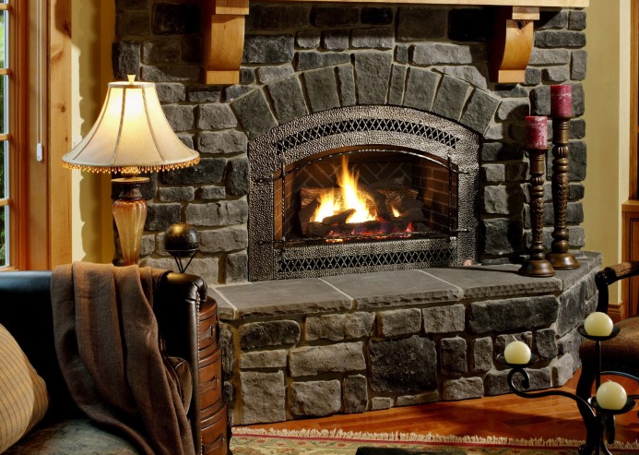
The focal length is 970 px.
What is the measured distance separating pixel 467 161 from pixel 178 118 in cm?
133

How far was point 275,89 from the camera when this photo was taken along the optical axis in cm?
397

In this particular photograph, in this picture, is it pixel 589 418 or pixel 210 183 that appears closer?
pixel 589 418

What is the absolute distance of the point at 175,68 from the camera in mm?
3836

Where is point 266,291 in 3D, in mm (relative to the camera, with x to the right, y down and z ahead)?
(-214, 255, 3913)

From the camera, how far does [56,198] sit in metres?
3.77

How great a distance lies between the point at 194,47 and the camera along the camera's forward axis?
3.85 m

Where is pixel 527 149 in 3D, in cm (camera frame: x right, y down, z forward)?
(91, -34, 420)

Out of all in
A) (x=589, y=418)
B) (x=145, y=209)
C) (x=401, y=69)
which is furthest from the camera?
(x=401, y=69)

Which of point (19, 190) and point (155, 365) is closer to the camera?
point (155, 365)

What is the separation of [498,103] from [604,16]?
0.85 metres

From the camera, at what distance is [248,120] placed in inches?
156

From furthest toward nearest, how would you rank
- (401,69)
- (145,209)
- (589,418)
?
1. (401,69)
2. (145,209)
3. (589,418)

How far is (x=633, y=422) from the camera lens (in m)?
3.74

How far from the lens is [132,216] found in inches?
135

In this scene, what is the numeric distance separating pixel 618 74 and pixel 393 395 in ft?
6.52

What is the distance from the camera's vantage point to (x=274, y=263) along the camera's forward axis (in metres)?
4.11

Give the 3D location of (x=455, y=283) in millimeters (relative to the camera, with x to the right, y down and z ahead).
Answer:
(563, 234, 4023)

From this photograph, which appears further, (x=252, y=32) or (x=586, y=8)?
(x=586, y=8)

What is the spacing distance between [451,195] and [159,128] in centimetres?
155

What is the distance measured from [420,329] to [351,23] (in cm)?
130

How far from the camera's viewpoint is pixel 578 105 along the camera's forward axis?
4.43 metres

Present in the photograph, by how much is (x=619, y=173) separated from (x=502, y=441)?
179 cm
